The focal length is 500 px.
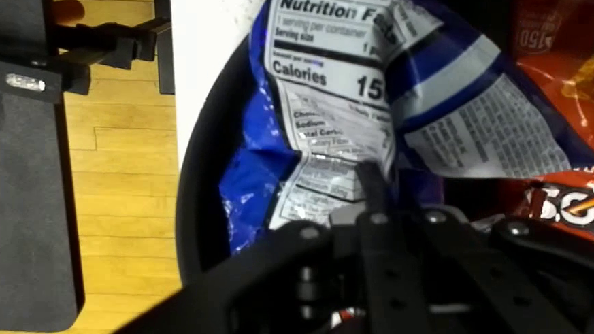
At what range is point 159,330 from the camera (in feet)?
0.298

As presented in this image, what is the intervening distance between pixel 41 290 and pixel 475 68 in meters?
0.320

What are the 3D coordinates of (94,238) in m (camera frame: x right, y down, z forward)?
(-0.542, 0.190, 1.333)

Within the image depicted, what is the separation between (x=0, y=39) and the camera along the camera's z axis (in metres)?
0.282

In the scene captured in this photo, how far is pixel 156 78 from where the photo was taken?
1.157 meters

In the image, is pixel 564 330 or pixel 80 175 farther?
pixel 80 175

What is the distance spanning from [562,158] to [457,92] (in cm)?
4.1

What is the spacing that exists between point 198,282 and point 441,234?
0.192 ft

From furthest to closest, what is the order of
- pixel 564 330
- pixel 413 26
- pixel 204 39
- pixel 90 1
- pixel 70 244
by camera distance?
1. pixel 90 1
2. pixel 70 244
3. pixel 204 39
4. pixel 413 26
5. pixel 564 330

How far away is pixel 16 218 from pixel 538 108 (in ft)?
1.022

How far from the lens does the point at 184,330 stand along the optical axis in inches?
3.57

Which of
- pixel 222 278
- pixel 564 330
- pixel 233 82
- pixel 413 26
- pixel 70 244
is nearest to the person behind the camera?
pixel 564 330

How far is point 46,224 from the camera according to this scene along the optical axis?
1.067 feet

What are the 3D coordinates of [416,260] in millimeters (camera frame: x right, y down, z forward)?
(25, 19, 105)

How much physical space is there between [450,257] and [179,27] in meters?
0.185

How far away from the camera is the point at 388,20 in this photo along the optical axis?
150 millimetres

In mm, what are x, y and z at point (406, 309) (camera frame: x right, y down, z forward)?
(19, 25, 90)

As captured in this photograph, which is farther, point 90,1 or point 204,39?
point 90,1

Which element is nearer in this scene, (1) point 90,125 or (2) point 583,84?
(2) point 583,84

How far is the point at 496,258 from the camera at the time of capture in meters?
0.104

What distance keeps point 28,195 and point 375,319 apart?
0.296 m

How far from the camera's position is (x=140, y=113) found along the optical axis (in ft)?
3.917

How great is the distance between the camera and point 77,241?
13.39 inches
